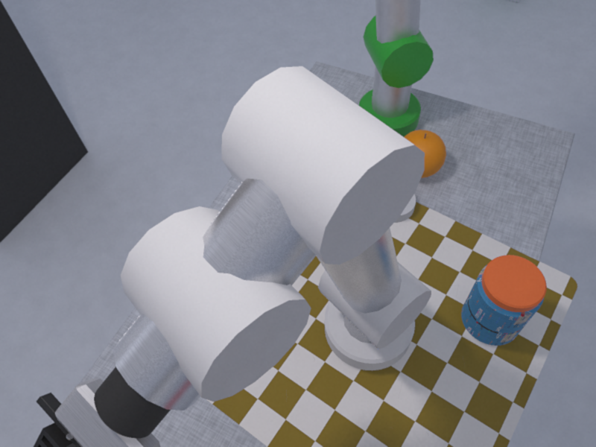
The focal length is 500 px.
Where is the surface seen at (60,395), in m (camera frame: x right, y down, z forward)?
(-0.638, 0.462, 1.343)

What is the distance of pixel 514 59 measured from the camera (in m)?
2.03

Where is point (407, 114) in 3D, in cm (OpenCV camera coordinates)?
(19.4, -19.4, 88.6)

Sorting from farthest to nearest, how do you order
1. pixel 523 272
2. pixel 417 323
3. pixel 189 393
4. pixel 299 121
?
pixel 417 323
pixel 523 272
pixel 189 393
pixel 299 121

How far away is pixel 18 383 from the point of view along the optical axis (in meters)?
1.37

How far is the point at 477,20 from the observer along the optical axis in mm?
2184

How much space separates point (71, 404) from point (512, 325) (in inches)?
19.63

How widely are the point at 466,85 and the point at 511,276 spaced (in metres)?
1.53

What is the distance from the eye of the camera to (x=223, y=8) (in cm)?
233.5

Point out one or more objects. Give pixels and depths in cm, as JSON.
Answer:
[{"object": "jar", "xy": [503, 299], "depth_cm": 58.6}]

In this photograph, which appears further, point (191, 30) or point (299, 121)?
point (191, 30)

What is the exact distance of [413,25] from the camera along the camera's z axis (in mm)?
740

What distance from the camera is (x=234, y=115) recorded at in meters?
0.32

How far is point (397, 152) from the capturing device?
28.3 centimetres

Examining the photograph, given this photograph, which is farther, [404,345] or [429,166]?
[429,166]

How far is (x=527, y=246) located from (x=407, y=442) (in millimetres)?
350

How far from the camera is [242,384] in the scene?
1.154ft

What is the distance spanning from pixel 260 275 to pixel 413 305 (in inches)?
11.78
